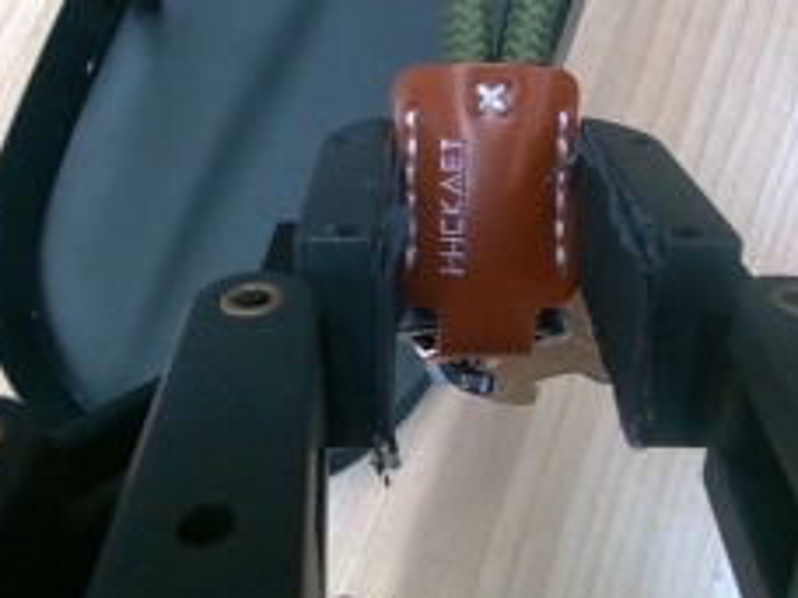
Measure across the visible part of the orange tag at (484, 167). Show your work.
Actual size ≈ 3.9 cm
Endpoints: (484, 64), (484, 354)
Size in the image = 354 - 64 = 290 px
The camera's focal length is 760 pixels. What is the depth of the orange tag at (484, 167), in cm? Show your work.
Distance = focal length * actual size / size in the image = 760 * 3.9 / 290 = 10.2 cm
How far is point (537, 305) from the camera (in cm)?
10.5
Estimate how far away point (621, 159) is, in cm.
9.8
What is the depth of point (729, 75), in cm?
27.5
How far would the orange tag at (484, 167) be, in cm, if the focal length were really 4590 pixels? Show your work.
Distance = focal length * actual size / size in the image = 4590 * 3.9 / 290 = 61.7 cm
